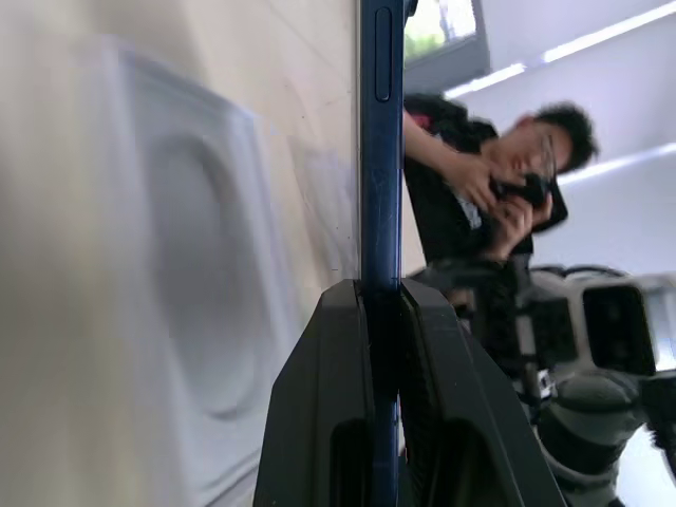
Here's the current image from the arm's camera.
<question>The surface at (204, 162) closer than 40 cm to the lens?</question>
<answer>yes</answer>
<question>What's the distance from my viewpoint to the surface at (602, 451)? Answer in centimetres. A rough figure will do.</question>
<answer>approx. 31 cm</answer>
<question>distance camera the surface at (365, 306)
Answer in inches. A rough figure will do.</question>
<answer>approx. 3 in</answer>
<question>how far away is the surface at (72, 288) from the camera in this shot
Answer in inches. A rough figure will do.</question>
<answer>approx. 5 in</answer>
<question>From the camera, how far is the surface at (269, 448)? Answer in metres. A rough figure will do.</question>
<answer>approx. 0.06 m</answer>
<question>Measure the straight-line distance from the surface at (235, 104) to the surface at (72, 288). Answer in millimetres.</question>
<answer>approx. 153 mm</answer>
